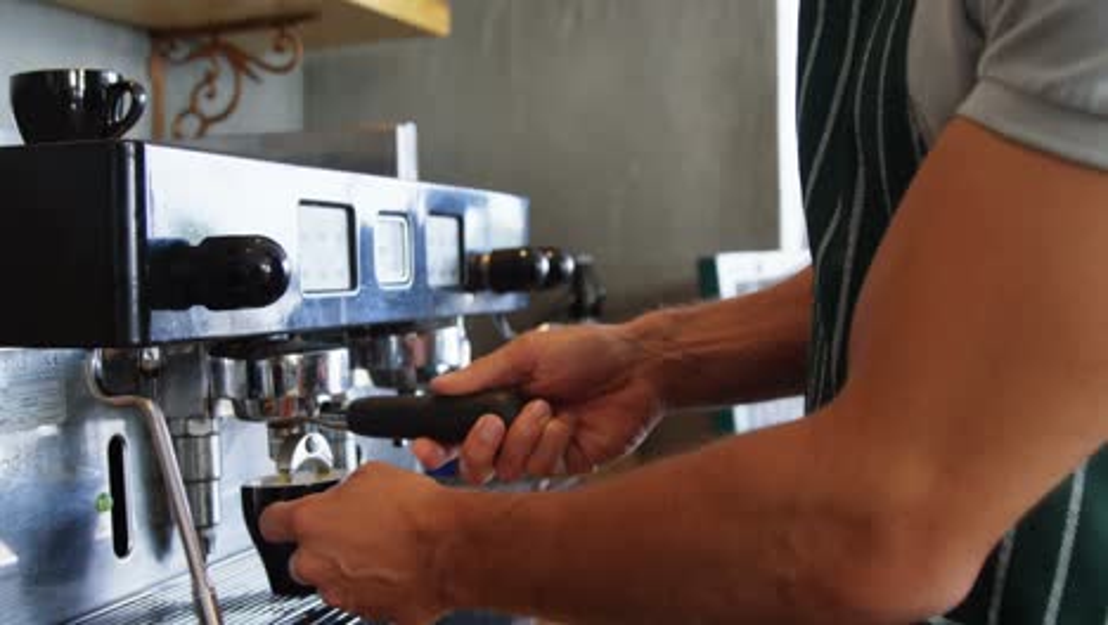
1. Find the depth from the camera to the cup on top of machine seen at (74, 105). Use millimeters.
1253
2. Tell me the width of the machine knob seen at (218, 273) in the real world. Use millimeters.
46
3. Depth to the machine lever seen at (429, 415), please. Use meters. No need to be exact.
1.31
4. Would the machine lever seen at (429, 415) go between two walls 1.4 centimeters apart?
No.
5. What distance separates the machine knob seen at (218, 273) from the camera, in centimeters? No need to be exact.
121
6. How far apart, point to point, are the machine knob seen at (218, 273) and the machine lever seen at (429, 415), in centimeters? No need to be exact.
19
